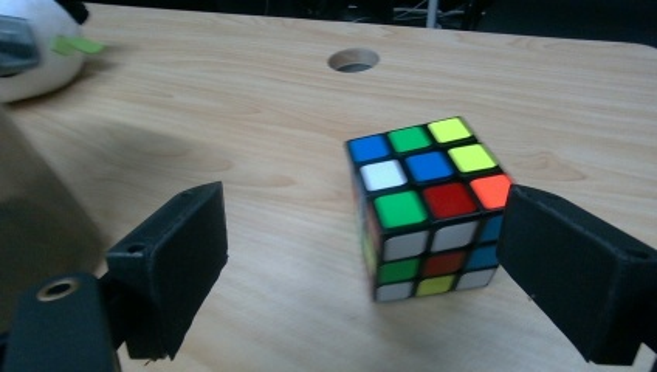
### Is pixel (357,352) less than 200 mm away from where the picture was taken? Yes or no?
yes

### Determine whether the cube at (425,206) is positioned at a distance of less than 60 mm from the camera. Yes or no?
no

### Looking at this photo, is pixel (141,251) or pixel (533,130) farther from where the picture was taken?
pixel (533,130)

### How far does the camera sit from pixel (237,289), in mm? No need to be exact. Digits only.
170

